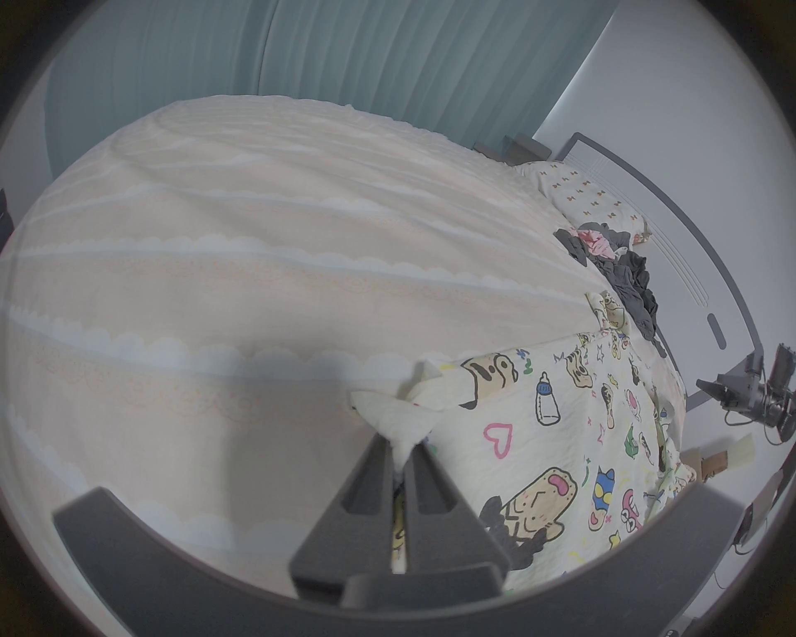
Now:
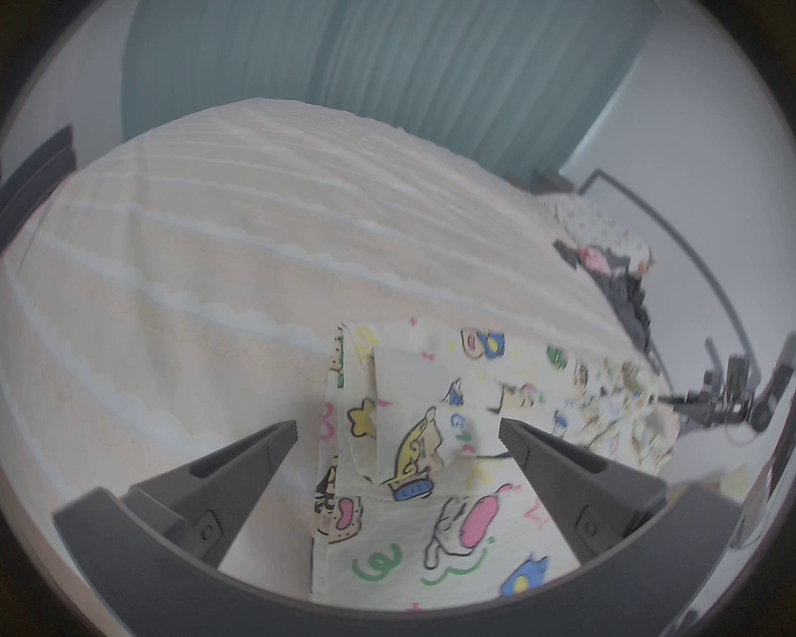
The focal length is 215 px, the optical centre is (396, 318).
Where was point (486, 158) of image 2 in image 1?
[452, 129]
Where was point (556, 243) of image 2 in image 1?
[557, 233]
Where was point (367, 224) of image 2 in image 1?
[275, 368]
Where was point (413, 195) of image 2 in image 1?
[371, 218]
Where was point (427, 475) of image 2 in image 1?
moved
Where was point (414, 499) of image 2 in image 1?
moved
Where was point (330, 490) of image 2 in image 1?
moved
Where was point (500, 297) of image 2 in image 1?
[546, 424]
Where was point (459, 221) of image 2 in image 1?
[457, 256]
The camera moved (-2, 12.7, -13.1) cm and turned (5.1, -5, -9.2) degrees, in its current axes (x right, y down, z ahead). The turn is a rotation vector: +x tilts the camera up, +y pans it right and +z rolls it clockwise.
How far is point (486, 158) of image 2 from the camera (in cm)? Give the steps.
In image 1: (452, 129)
Lens distortion: too large to triangulate
Depth ≈ 118.6 cm
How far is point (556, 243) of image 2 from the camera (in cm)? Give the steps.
In image 1: (557, 233)
Lens distortion: too large to triangulate
Depth ≈ 53.1 cm
